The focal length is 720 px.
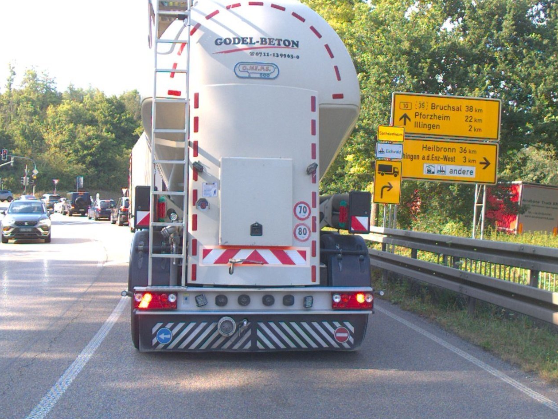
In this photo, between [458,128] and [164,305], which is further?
[458,128]

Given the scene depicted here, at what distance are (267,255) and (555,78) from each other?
66.0ft

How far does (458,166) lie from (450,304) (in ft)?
24.9

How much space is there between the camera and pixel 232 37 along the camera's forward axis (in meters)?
7.49

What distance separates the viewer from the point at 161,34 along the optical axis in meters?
8.50

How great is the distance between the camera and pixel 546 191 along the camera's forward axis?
41929 millimetres

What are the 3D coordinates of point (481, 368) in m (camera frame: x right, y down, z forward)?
(2.01, 1.50, 7.17)

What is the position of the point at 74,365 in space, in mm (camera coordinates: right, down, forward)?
(-1968, 1423, 6823)

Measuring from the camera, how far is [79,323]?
9202mm

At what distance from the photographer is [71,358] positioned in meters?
7.05

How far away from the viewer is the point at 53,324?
9069 mm

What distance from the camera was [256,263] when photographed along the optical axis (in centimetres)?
712

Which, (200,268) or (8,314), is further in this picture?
(8,314)

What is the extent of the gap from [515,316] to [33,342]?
6095 millimetres

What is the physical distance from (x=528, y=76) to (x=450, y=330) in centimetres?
1799

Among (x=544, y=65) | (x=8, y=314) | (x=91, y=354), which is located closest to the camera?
(x=91, y=354)

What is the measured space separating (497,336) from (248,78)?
13.5 feet

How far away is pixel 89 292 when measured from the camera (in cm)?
1249

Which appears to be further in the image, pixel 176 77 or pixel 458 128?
pixel 458 128

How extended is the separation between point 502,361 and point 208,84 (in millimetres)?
4096

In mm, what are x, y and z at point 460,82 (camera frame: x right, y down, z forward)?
(5969, -3982, 23792)

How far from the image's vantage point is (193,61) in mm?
7405

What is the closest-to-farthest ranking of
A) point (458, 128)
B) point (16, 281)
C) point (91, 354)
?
point (91, 354), point (16, 281), point (458, 128)
